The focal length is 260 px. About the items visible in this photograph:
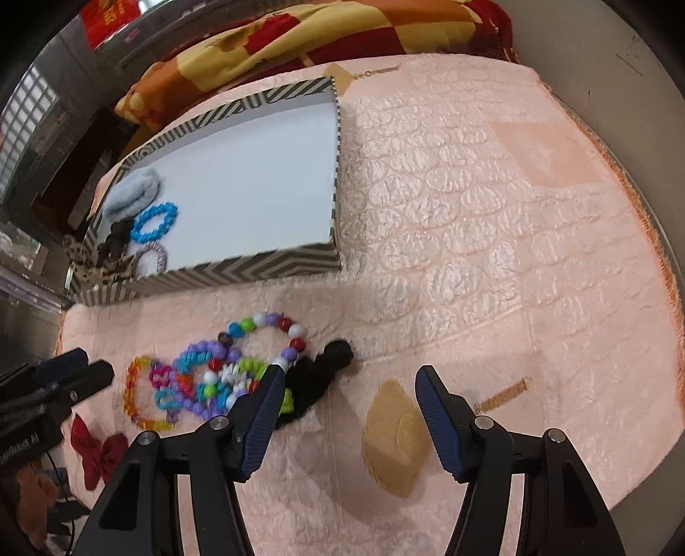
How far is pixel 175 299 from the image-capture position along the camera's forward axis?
184 millimetres

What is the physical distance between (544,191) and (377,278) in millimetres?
175

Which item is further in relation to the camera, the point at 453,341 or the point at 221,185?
the point at 221,185

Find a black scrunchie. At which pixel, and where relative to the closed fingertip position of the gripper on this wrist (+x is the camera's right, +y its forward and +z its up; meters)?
(316, 376), offset (-0.016, 0.008, -0.004)

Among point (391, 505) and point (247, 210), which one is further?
point (247, 210)

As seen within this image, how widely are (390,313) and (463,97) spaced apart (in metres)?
0.28

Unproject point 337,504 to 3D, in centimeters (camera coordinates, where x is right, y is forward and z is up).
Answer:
(-0.5, 12.4, -12.1)

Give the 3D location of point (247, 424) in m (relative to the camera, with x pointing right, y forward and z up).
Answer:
(-0.032, 0.076, -0.040)

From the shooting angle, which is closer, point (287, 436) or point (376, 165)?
point (287, 436)

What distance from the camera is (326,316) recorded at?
162mm

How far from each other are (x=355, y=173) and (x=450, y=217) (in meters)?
0.08

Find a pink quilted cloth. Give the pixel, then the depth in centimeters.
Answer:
(471, 214), 17.1 centimeters

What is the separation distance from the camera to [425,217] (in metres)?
0.17

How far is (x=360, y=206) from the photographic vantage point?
184 mm

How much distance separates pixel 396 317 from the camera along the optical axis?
155mm

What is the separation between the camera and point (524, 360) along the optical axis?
133mm

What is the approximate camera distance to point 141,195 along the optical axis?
0.717ft

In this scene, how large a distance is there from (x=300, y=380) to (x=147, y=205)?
0.28 metres

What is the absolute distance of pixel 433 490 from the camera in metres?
0.12
